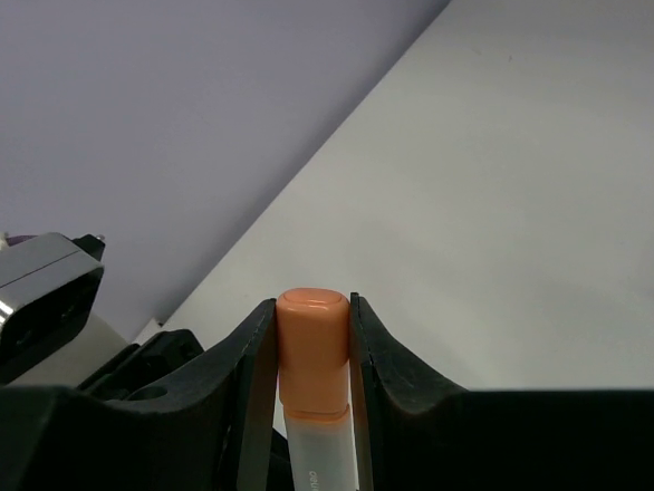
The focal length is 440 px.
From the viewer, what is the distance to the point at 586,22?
1.573 ft

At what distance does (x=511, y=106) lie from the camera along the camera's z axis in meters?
0.475

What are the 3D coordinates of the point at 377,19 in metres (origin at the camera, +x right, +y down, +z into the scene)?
(0.073, -0.323, 0.631)

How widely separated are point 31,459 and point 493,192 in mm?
442

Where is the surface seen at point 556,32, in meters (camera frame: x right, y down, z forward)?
(0.260, -0.241, 0.497)

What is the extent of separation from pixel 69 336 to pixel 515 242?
0.343 m

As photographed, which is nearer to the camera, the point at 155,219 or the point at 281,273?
the point at 281,273

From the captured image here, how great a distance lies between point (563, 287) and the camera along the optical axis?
34.2 centimetres

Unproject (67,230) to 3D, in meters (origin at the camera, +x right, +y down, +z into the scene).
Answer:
(-0.325, -0.019, 0.551)

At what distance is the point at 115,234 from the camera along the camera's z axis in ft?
1.901

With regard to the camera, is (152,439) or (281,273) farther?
(281,273)

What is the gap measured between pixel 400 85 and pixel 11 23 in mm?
451

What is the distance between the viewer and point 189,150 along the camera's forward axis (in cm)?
58.0

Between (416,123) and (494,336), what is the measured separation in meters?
0.301

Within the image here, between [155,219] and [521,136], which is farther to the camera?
[155,219]

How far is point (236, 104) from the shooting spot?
58.5 centimetres

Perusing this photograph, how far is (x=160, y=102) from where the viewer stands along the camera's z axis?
0.538 meters

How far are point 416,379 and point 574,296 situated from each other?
30.7 cm

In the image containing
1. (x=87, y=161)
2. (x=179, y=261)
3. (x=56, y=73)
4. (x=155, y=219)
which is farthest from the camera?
(x=179, y=261)

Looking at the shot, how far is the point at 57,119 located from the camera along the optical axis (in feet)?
1.622

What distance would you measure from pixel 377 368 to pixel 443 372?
298mm

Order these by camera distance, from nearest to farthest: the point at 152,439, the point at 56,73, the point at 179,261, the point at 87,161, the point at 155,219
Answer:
the point at 152,439
the point at 56,73
the point at 87,161
the point at 155,219
the point at 179,261

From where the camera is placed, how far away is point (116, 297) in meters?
0.618
